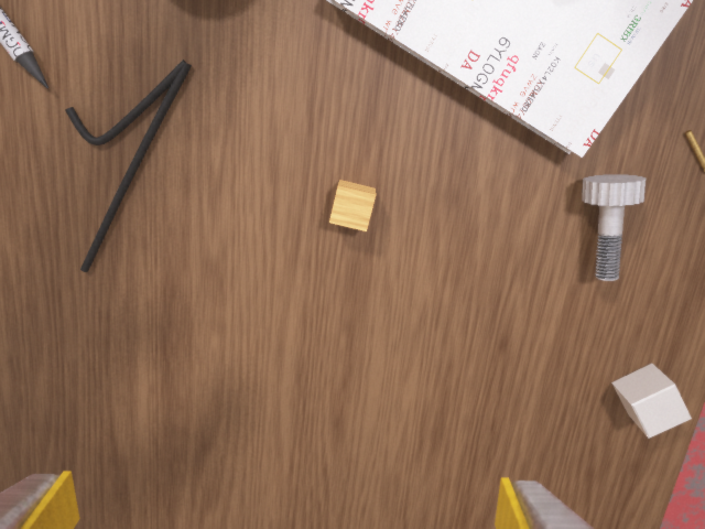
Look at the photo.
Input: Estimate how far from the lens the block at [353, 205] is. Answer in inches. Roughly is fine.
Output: 14
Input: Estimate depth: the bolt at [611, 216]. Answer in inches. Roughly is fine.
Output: 14
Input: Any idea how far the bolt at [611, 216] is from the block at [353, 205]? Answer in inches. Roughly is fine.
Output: 7
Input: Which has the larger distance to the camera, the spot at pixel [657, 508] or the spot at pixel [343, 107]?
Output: spot at pixel [657, 508]
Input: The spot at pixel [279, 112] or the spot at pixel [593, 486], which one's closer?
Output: spot at pixel [279, 112]
